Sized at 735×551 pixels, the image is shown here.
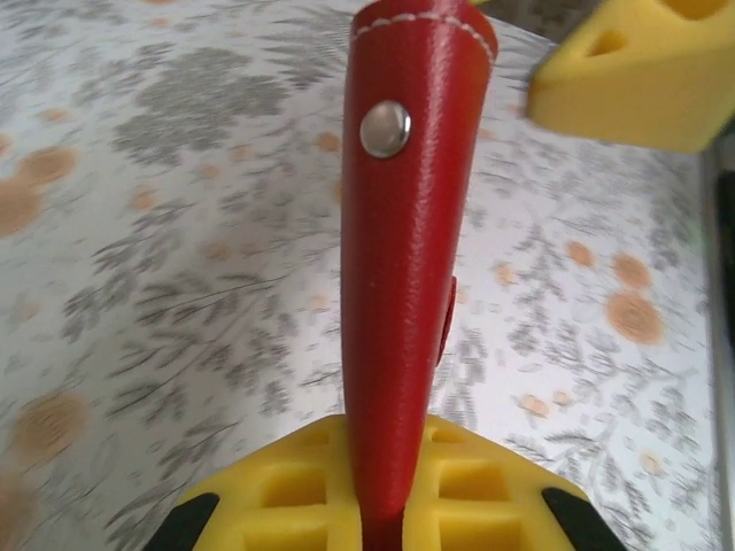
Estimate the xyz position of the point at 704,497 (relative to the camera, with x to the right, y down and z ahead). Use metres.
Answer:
(0.175, 0.116, 0.232)

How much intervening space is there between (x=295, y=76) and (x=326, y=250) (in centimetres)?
19.0

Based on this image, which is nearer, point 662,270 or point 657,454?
point 657,454

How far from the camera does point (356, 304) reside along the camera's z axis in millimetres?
58

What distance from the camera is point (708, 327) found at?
30.0 cm

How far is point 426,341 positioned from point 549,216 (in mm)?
309

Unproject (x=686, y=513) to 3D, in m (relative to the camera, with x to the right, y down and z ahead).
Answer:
(0.160, 0.121, 0.225)

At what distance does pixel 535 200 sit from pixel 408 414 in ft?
1.05

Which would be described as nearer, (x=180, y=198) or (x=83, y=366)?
(x=83, y=366)

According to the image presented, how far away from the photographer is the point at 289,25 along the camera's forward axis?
429 millimetres

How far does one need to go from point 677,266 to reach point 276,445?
1.156 ft

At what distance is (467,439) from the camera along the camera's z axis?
7.9 cm

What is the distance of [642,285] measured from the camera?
12.30 inches

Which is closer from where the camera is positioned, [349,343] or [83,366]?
[349,343]

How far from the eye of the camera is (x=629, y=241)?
33.6cm

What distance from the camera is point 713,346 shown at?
29.1cm

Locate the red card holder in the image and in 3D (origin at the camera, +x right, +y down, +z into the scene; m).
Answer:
(402, 288), at (0.004, 0.002, 0.056)

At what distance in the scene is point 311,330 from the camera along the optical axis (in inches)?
9.82
